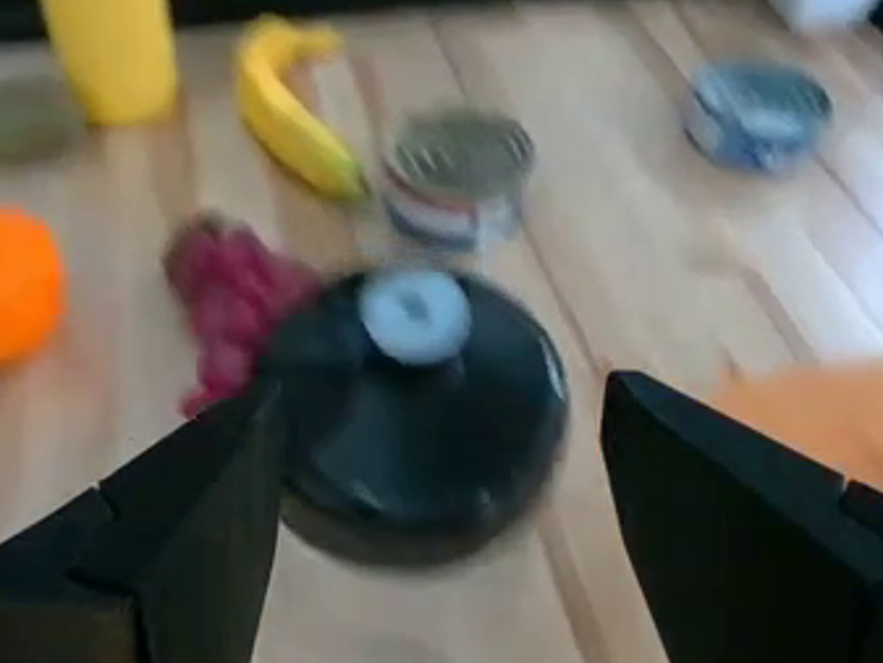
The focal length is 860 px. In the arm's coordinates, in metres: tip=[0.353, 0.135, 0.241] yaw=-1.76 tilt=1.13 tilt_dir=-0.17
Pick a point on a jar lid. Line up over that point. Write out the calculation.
Jar lid: pixel (417, 415)
Spot straight below the gripper: below the picture
Gap right in the picture: about -0.005 m
Gap up in the picture: about 0.028 m
Picture right, in the arm's axes = (cos(yaw), sin(yaw)) = (cos(-1.76), sin(-1.76)) = (-0.188, -0.982)
Picture up, in the arm's axes = (-sin(yaw), cos(yaw)) = (0.982, -0.188)
Move = gap right * picture right + gap up * picture up = -0.005 * (-0.188, -0.982) + 0.028 * (0.982, -0.188) = (0.028, 0.000) m
Target = tip + move = (0.353, 0.135) + (0.028, 0.000) = (0.381, 0.135) m
Distance to move = sqrt(0.028^2 + 0.000^2) = 0.028 m
Lined up before moving (within 0.02 m)? 0.028 >= 0.02, so no
